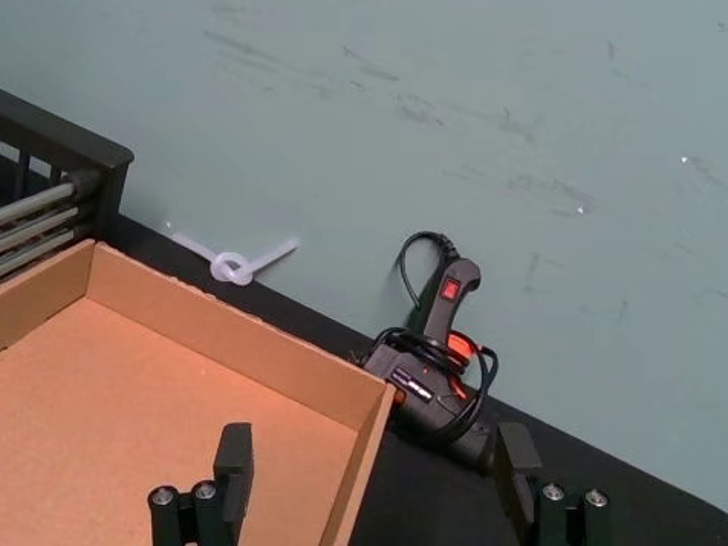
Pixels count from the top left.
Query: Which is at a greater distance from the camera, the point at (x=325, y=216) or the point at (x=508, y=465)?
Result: point at (x=325, y=216)
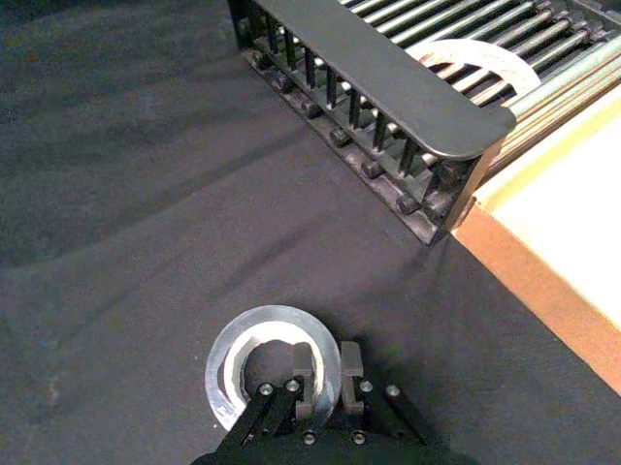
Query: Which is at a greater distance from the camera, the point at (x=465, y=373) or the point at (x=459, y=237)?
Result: point at (x=459, y=237)
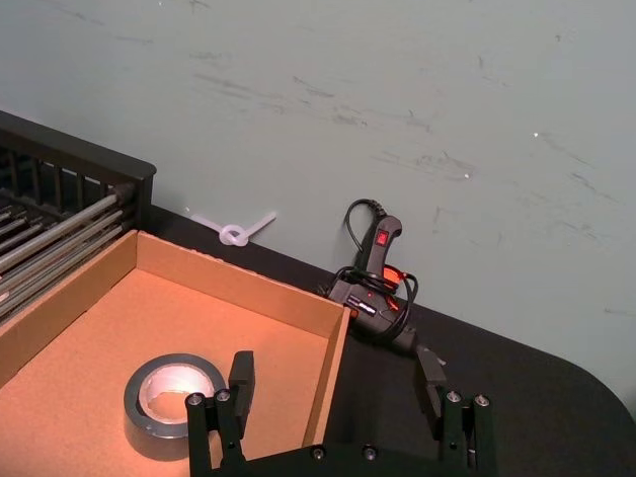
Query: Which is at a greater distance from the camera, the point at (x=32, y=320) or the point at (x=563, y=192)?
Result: point at (x=563, y=192)
